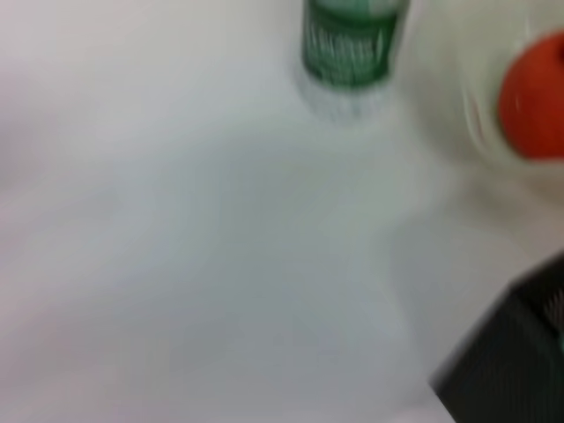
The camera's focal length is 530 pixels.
range to the spot at pixel <538, 224> - 30.2 cm
range to the spot at pixel <395, 386> - 25.3 cm
range to the spot at pixel <244, 108> - 33.6 cm
range to the spot at pixel <326, 289> - 27.7 cm
